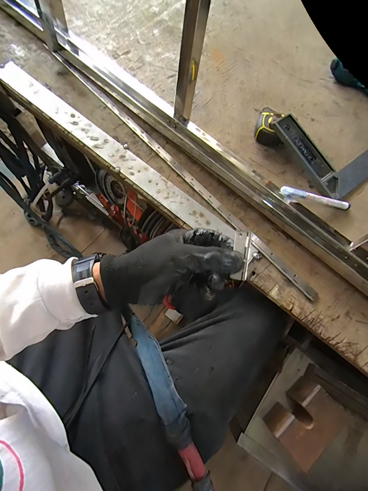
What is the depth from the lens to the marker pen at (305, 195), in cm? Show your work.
Edge pixels: (279, 191), (349, 209)
Real size across the line of sight ≈ 12.8 cm
Size in pixels = √((349 - 279)² + (209 - 191)²) = 72 px
Focal length ≈ 230 px
Depth = focal length × real size / size in pixels = 230 × 12.8 / 72 = 40.9 cm
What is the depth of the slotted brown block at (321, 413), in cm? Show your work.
Edge pixels: (329, 396), (283, 445)
Real size across the line of sight ≈ 11.4 cm
Size in pixels = √((329 - 283)² + (445 - 396)²) = 67 px
Depth = focal length × real size / size in pixels = 230 × 11.4 / 67 = 39.1 cm
